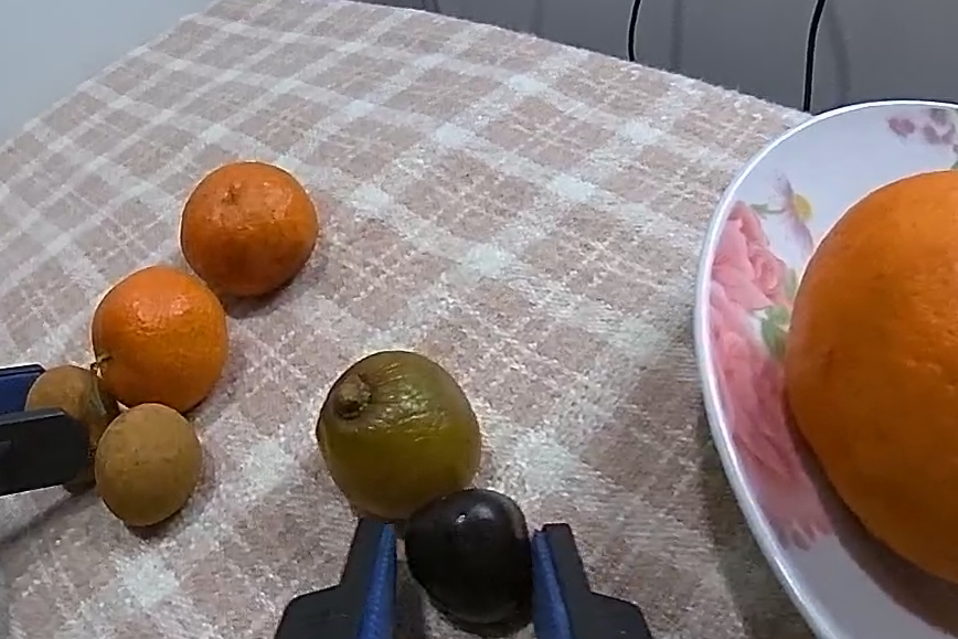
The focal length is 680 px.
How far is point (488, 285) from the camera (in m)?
0.173
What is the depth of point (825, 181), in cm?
14.2
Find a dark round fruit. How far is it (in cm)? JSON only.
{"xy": [465, 542], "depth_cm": 11.2}
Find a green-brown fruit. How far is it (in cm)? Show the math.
Location: (397, 433)
Endpoints: (327, 468), (464, 396)
Apparent span = √((464 − 327)² + (468 − 396)²) = 155 px
Physical span ≈ 3.0 cm
Depth = focal length × physical span / apparent span = 680 × 3.0 / 155 = 13.2 cm
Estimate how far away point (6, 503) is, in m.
0.154
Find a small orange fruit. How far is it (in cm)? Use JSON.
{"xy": [251, 223], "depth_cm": 17.0}
